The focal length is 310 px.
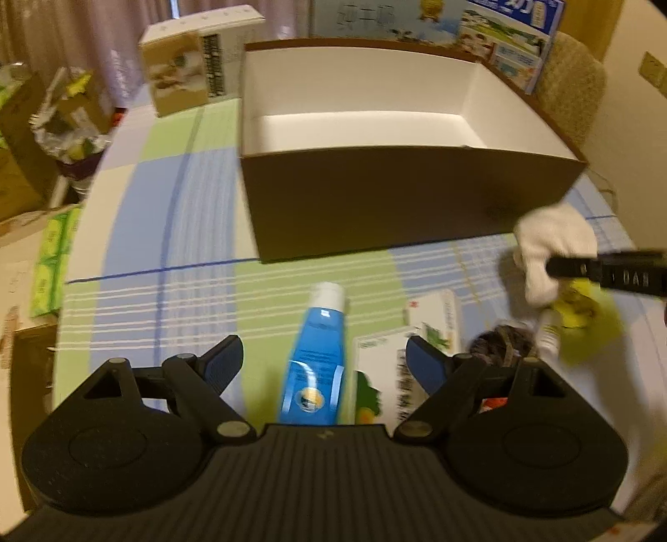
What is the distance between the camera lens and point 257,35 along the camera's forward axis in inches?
13.75

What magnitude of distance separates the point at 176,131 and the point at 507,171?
1.371 ft

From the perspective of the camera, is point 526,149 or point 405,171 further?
point 526,149

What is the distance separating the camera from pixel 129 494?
0.115ft

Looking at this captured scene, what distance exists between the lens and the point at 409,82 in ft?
1.267

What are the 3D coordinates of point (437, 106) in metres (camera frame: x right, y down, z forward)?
(0.176, -0.255, 0.429)

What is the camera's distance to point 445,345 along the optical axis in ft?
0.682

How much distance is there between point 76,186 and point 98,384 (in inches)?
42.16

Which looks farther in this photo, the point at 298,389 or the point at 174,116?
the point at 174,116

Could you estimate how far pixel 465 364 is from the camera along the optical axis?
9.1 cm

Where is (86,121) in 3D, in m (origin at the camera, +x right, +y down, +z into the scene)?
(-0.712, -0.428, 0.633)

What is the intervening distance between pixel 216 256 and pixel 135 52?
1.356 metres

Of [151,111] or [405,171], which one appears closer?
[405,171]

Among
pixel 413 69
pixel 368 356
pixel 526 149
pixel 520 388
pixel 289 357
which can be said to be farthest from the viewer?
pixel 413 69

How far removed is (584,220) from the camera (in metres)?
0.204

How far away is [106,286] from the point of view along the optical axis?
0.831ft

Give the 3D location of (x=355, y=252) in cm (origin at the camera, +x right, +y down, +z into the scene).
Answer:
(2.6, -1.3, 29.5)

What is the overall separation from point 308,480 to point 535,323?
0.998 feet

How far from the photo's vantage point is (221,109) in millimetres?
411

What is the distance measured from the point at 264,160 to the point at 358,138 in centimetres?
24.2

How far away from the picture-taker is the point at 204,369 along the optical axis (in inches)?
3.75

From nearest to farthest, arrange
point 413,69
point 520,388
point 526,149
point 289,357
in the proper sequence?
point 520,388
point 289,357
point 526,149
point 413,69

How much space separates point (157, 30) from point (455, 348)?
1.843ft
